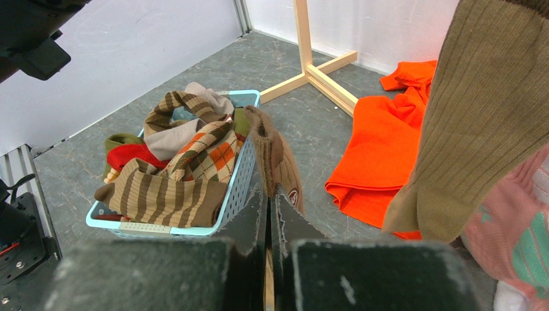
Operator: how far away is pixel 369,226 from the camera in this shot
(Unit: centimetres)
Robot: 39.7 cm
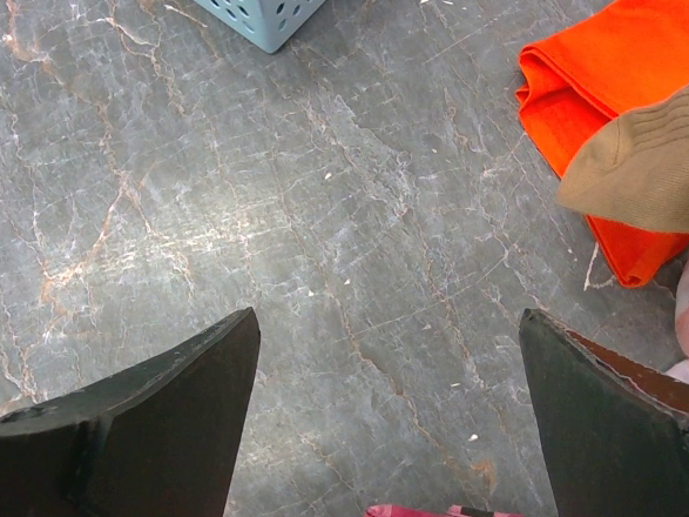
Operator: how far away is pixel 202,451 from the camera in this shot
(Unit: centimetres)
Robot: 10.8 cm
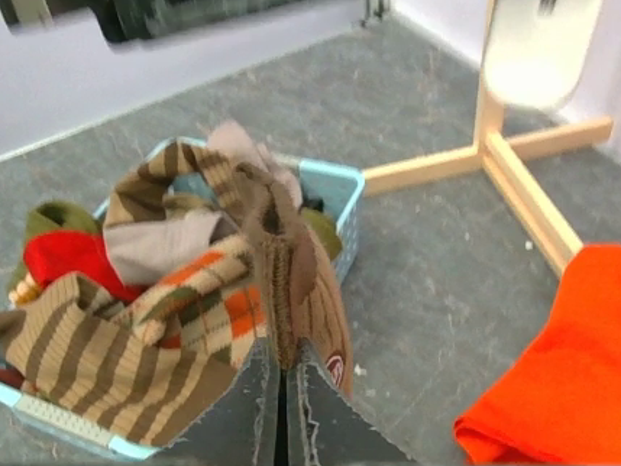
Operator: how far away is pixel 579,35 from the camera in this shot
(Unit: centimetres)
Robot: 9.4 cm
